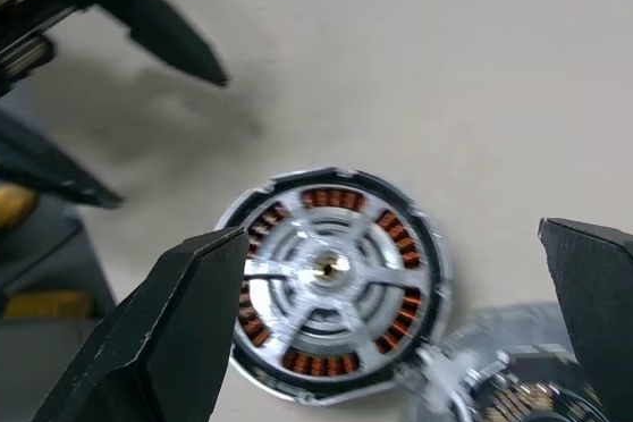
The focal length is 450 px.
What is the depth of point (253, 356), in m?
0.166
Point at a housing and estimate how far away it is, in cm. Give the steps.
Position in the image: (332, 286)
Endpoints: (323, 169), (351, 397)
Apparent span = sqrt((351 - 323)**2 + (397 - 169)**2) = 230 px
Physical span ~ 9.3 cm
Distance from the camera = focal length * physical span / apparent span = 450 * 9.3 / 230 = 18.2 cm
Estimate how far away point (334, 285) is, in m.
0.177
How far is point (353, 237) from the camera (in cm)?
18.5
